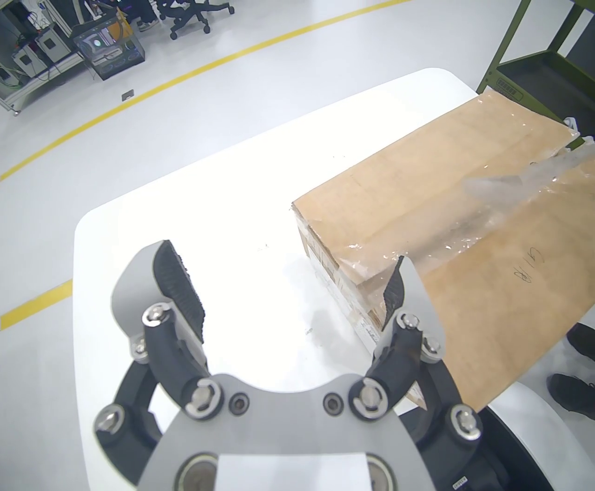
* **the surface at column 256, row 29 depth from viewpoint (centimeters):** 186.6
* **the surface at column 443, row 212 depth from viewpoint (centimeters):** 21.6
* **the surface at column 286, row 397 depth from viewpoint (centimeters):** 6.0
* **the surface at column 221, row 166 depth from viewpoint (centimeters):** 50.4
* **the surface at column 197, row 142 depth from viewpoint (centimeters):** 141.7
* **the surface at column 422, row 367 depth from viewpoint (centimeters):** 8.1
